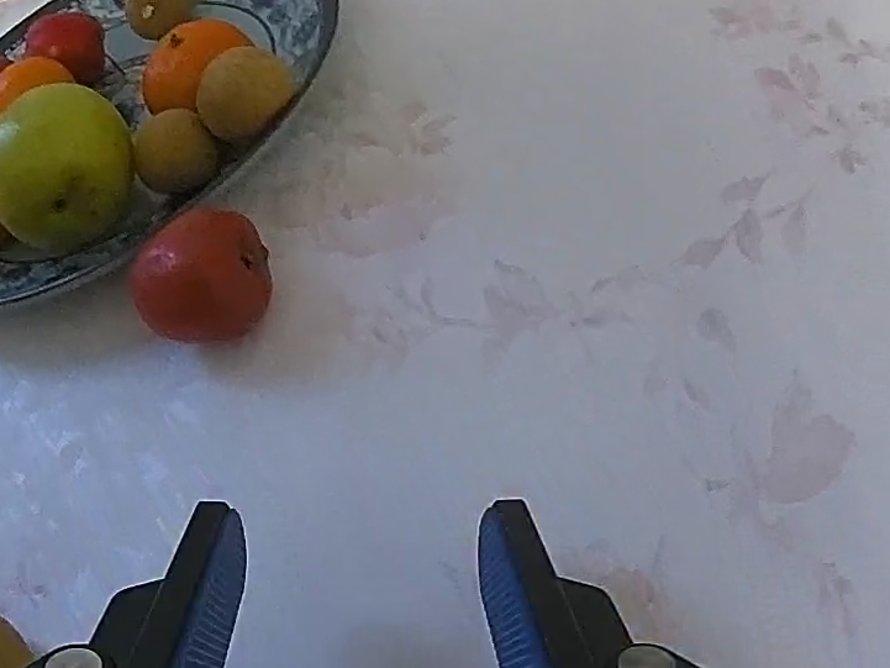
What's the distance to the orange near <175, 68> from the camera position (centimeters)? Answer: 20.0 cm.
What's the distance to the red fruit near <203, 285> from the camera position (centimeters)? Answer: 16.2 cm.
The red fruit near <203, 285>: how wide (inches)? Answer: 1.3 in.
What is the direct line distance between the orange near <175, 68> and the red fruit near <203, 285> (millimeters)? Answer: 76 mm.
